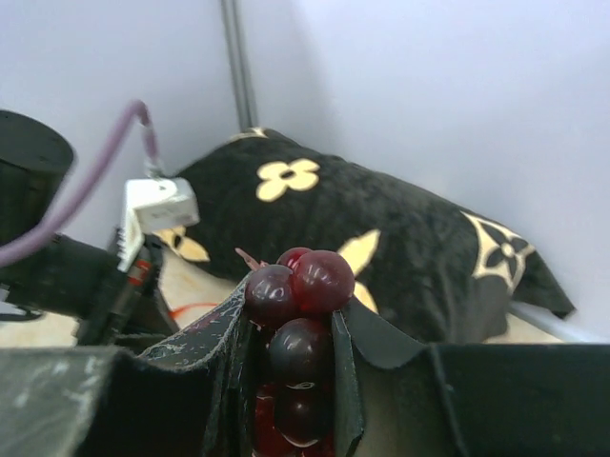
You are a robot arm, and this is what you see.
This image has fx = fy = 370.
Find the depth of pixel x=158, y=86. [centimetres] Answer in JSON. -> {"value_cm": 74.1}
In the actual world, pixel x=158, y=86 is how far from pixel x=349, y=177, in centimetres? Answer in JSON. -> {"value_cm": 44.3}
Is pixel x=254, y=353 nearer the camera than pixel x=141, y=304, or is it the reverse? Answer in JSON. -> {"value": "pixel x=254, y=353"}
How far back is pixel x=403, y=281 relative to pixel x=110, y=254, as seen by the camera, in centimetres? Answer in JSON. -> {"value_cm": 17.9}
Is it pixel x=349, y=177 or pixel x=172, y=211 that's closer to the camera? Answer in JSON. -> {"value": "pixel x=172, y=211"}
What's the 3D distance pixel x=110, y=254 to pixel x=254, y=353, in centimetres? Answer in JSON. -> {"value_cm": 22.8}
